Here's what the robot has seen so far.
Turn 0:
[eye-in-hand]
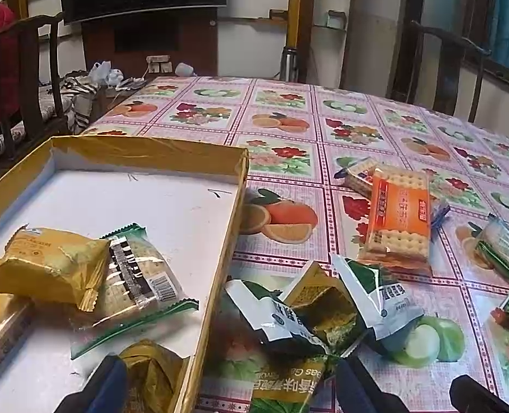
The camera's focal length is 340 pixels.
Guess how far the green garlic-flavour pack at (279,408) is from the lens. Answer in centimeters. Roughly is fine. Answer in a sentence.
The green garlic-flavour pack at (279,408) has a depth from the camera of 14 cm.
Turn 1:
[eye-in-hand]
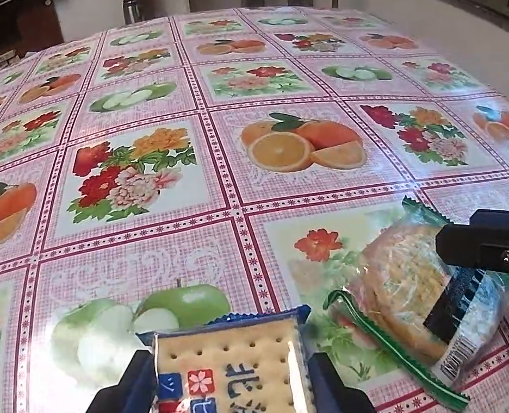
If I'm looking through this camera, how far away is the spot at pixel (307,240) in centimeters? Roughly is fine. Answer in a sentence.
The spot at pixel (307,240) lies at roughly 18 cm from the camera.
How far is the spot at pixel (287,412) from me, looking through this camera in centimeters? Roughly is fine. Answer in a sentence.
The image puts the spot at pixel (287,412) at a depth of 9 cm.
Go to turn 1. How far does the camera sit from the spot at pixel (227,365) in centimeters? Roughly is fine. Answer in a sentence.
The z-distance from the camera to the spot at pixel (227,365) is 11 cm.
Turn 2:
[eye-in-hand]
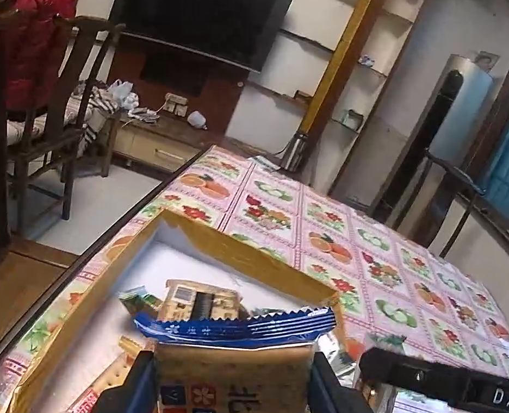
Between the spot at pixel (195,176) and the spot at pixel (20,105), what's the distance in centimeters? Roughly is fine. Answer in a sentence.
The spot at pixel (195,176) and the spot at pixel (20,105) are 85 cm apart.
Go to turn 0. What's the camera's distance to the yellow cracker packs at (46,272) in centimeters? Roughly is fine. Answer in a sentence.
The camera is separated from the yellow cracker packs at (46,272) by 16 cm.
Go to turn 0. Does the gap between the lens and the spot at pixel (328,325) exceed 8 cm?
Yes.
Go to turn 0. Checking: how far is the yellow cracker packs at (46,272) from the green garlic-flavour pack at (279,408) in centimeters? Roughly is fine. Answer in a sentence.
In the real scene, the yellow cracker packs at (46,272) and the green garlic-flavour pack at (279,408) are separated by 15 cm, point to point.
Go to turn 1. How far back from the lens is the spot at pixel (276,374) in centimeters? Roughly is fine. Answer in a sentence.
Seen from the camera, the spot at pixel (276,374) lies at a depth of 10 cm.
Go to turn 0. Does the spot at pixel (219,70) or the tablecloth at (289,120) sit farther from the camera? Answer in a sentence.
Out of the spot at pixel (219,70) and the tablecloth at (289,120), the one further from the camera is the spot at pixel (219,70).
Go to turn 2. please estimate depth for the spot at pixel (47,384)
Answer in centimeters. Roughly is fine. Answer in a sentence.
The camera's distance to the spot at pixel (47,384) comes out to 16 cm.
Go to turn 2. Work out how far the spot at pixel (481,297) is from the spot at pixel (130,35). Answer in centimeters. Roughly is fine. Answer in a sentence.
The segment joining the spot at pixel (481,297) and the spot at pixel (130,35) has a length of 254 cm.
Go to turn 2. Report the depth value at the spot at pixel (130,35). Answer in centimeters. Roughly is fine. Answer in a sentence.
The spot at pixel (130,35) lies at roughly 213 cm from the camera.
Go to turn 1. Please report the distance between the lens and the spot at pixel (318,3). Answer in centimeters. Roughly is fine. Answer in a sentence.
Looking through the camera, the spot at pixel (318,3) is about 144 cm away.
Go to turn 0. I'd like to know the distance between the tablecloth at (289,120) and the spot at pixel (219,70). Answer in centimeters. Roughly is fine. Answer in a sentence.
Taking depth into account, the tablecloth at (289,120) and the spot at pixel (219,70) are 207 cm apart.
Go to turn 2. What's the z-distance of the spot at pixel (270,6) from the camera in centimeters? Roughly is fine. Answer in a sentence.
The depth at the spot at pixel (270,6) is 200 cm.
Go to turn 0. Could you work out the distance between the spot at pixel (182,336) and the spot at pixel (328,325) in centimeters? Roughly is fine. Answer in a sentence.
As the crow flies, the spot at pixel (182,336) to the spot at pixel (328,325) is 9 cm.
